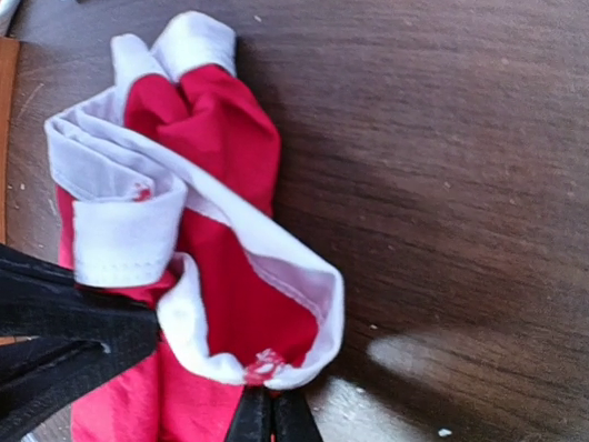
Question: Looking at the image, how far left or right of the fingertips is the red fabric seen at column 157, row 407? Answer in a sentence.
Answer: The lateral offset of the red fabric seen at column 157, row 407 from the gripper fingertips is 4 centimeters left.

